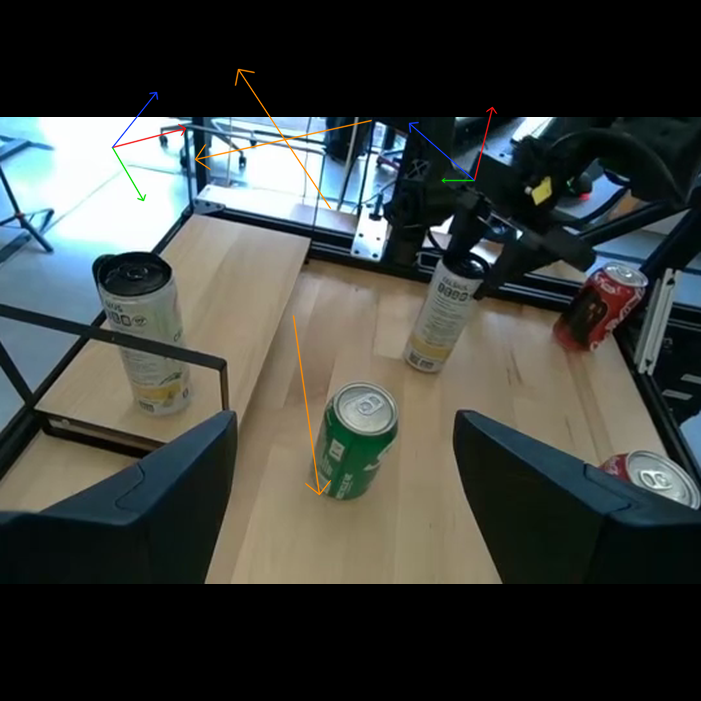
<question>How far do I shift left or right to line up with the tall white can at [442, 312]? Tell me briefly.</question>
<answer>Something like 14.9cm to the right.</answer>
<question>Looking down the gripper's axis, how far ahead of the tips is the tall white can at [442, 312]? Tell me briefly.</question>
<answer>37.5cm more.</answer>
